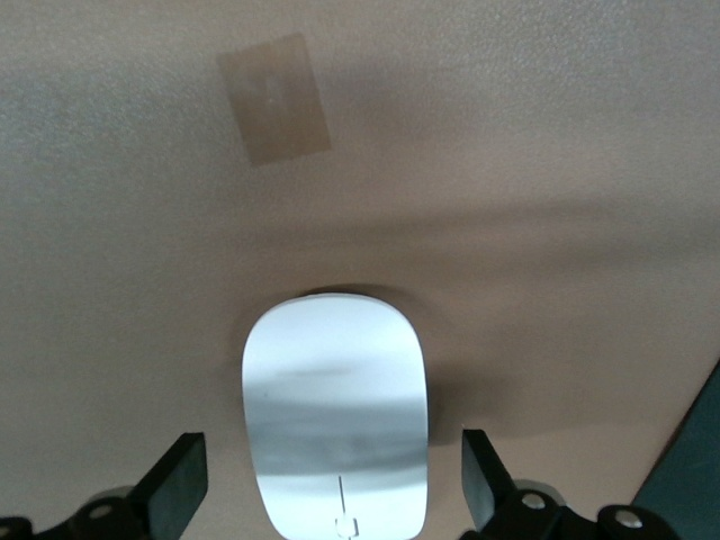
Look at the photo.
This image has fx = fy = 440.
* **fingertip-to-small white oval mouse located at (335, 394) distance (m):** 0.036
